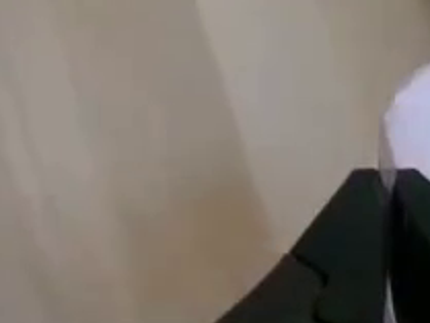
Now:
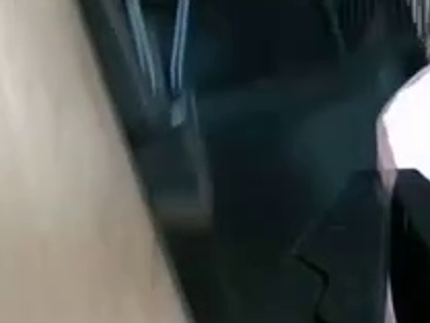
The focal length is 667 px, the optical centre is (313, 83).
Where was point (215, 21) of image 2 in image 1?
out of view
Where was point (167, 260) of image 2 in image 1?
out of view
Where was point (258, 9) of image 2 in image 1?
out of view
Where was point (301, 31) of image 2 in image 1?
out of view
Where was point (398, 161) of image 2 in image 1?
on the gripper
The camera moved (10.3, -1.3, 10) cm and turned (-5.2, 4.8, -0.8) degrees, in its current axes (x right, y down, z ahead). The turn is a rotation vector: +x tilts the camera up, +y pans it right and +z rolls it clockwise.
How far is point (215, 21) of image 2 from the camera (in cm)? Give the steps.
Match in image 1: out of view, so can't triangulate
Estimated depth ~ 17.8 cm
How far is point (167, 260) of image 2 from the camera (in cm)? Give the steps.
Match in image 1: out of view, so can't triangulate
Estimated depth ~ 17.8 cm
